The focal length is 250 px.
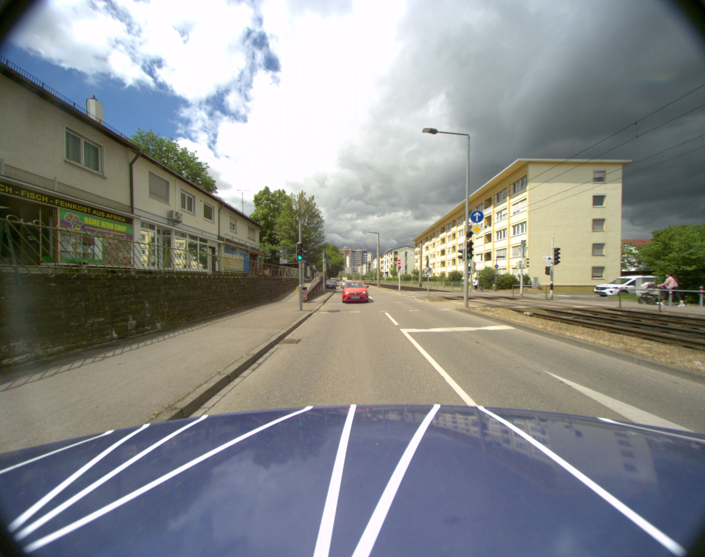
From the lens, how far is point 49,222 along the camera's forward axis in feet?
29.5

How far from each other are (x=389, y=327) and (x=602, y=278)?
32.3m

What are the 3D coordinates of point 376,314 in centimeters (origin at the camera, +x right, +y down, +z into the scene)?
(106, 158, 1187)

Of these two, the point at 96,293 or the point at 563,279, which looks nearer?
the point at 96,293

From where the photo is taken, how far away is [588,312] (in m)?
11.4

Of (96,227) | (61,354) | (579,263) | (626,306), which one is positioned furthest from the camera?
(579,263)

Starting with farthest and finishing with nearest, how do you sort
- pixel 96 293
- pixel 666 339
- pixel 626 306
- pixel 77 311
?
pixel 626 306 → pixel 666 339 → pixel 96 293 → pixel 77 311

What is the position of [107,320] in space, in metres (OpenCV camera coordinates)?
(-5.38, 0.85, 5.39)

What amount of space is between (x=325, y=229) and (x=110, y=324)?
25513 mm

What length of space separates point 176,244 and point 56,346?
1379 cm

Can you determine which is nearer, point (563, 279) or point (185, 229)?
point (185, 229)

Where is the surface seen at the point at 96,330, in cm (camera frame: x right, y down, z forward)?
(-533, 102, 513)

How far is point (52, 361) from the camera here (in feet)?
14.2

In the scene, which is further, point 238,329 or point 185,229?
point 185,229

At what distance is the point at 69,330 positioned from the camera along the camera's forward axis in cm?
466

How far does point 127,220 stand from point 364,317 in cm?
1195

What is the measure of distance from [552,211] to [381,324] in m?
29.0

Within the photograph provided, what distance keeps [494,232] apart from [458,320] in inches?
1221

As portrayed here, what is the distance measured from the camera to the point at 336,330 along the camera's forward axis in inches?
320

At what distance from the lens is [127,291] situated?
6.00 metres

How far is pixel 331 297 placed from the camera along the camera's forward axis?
22363 millimetres

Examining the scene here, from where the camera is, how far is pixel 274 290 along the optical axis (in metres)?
17.4

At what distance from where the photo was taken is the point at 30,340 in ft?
13.5
